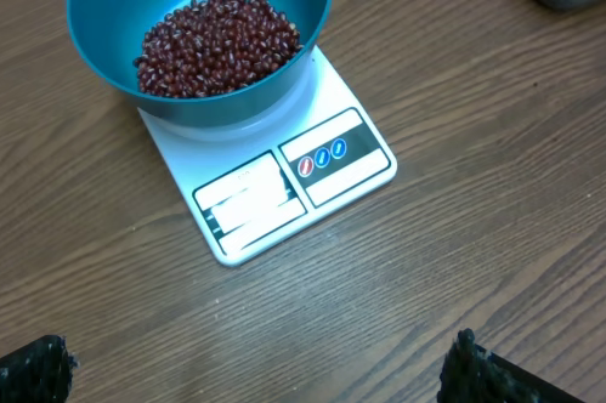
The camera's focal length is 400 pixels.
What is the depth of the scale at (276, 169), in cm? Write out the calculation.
Actual size ≈ 15.1 cm
Opposite edges: (181, 191), (356, 98)
Size in the image = √((356 − 181)² + (191 − 98)²) = 198 px
Distance = focal length × actual size / size in the image = 400 × 15.1 / 198 = 30.5 cm
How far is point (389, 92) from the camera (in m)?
0.329
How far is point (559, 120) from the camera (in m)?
0.311
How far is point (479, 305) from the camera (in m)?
0.273
